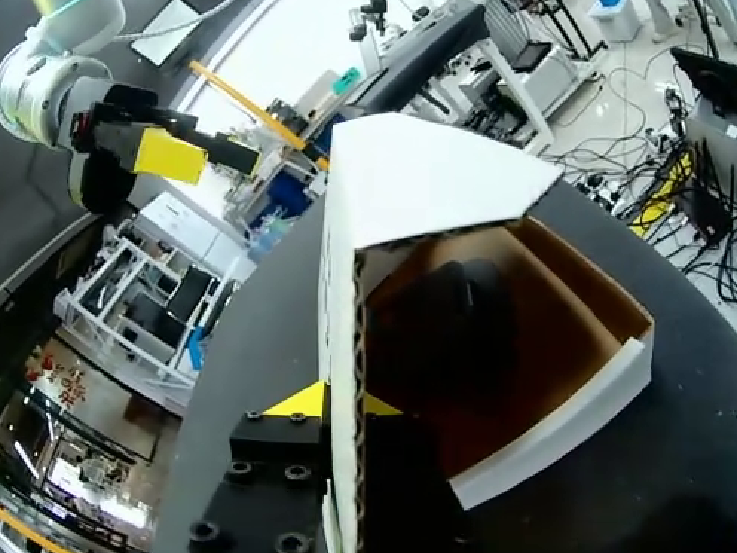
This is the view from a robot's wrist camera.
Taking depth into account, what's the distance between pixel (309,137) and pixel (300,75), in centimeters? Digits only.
101.2
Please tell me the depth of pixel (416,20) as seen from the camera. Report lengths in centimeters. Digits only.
298.0
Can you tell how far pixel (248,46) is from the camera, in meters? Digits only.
3.439
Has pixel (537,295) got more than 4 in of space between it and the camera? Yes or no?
Yes
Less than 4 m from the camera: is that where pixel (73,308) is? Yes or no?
Yes
